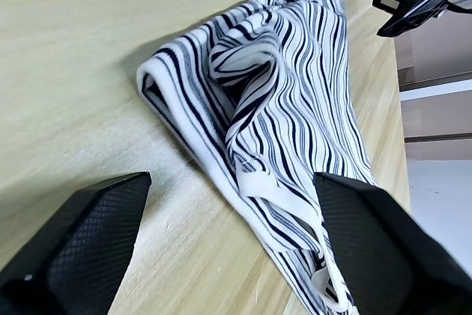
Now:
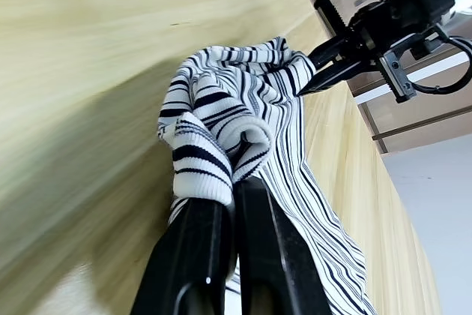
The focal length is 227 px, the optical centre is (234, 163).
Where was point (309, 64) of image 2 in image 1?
moved
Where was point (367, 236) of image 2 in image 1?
hidden
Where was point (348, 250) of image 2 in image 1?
hidden
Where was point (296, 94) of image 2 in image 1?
moved
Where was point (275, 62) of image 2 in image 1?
moved
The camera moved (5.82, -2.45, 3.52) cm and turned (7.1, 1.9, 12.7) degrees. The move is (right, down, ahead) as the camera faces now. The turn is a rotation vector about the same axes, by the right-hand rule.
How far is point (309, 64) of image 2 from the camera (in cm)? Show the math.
Match in image 1: it moved, so can't triangulate
Depth by eye ≈ 19.0 cm
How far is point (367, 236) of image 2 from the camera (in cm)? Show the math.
Match in image 1: hidden, so can't triangulate
Depth by eye ≈ 35.8 cm
